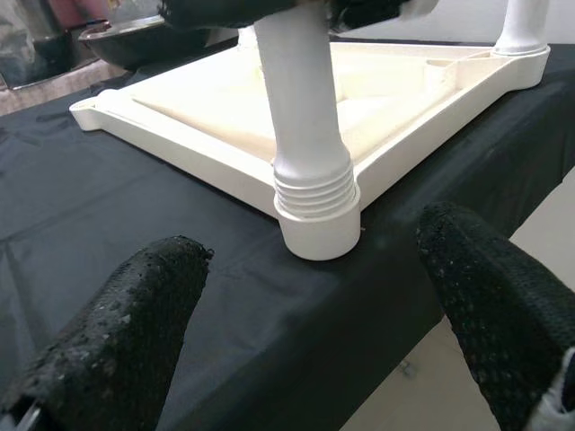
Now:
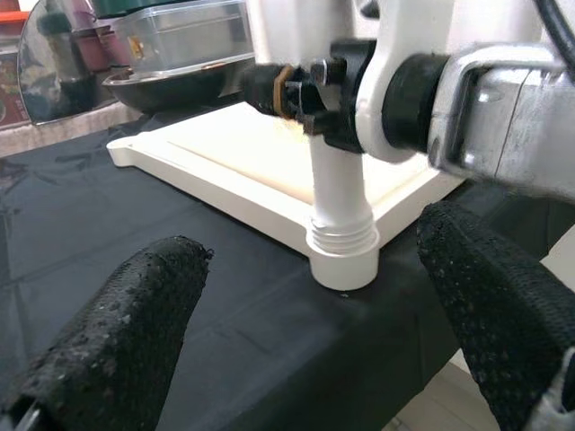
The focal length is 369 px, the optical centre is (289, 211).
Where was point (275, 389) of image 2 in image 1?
[292, 326]
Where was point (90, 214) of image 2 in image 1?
[78, 170]
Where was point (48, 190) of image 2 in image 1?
[32, 151]
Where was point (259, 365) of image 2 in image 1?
[273, 304]
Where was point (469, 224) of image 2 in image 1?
on the gripper
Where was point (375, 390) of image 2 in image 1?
[396, 323]
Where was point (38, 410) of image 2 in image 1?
on the gripper
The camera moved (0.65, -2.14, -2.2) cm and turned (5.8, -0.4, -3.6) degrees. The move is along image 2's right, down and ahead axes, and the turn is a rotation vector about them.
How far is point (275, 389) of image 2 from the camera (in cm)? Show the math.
Match in image 1: (292, 326)
Lens distortion: small
With the camera's turn undone = (292, 326) rotated by (-5.8, 0.4, 3.6) degrees = (286, 368)
Parallax in y = 368 − 389 = -21 px
Pixels from centre = 368 − 211 = 157 px
Depth = (focal length × move down − pixels from centre × move ahead) ÷ parallax = (369 × (-2.14) − 157 × (-2.2)) ÷ (-21) = (-789.66 − (-345.4)) ÷ (-21) = -444.26 ÷ (-21) = 21.2 cm
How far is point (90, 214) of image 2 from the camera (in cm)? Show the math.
Match in image 1: (78, 170)
Lens distortion: small
With the camera's turn undone = (78, 170) rotated by (-5.8, 0.4, 3.6) degrees = (85, 195)
Parallax in y = 195 − 214 = -19 px
Pixels from centre = 195 − 211 = -16 px
Depth = (focal length × move down − pixels from centre × move ahead) ÷ parallax = (369 × (-2.14) − (-16) × (-2.2)) ÷ (-19) = (-789.66 − 35.2) ÷ (-19) = -824.86 ÷ (-19) = 43.4 cm
